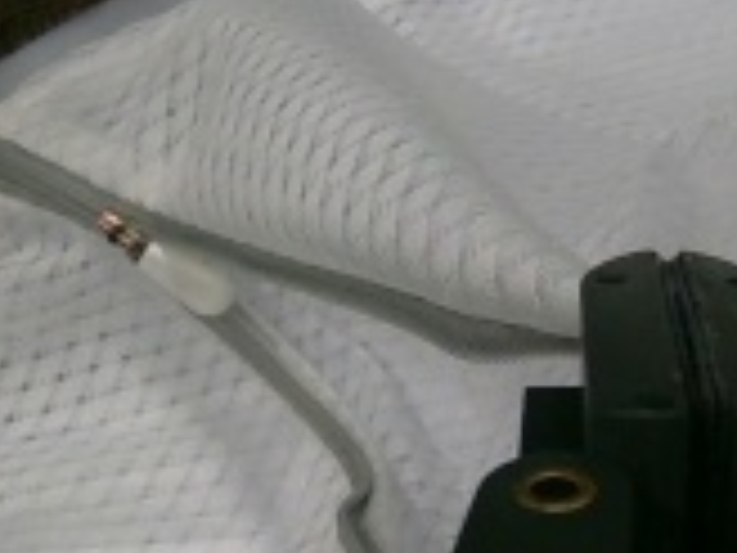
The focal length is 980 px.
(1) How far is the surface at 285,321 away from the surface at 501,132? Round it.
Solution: approximately 0.08 metres
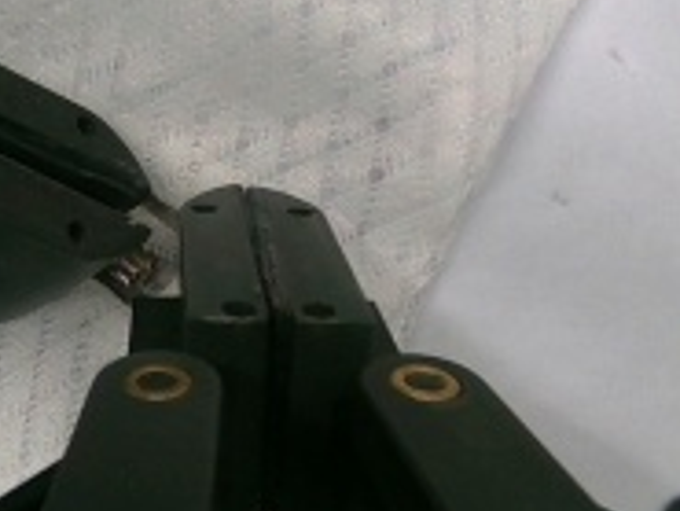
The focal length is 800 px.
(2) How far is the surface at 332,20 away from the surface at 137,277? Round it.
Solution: approximately 0.05 metres
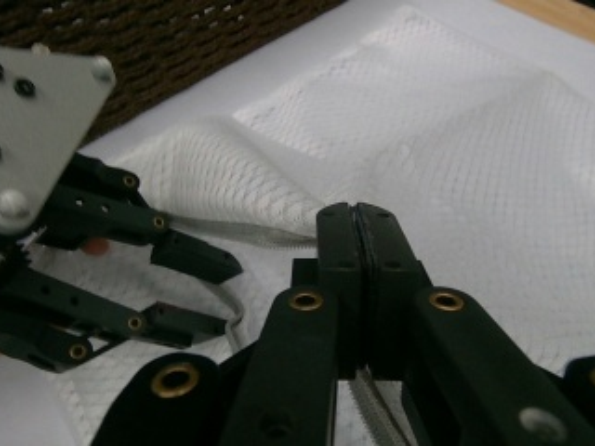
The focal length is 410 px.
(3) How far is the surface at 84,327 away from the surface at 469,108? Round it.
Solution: approximately 0.26 metres
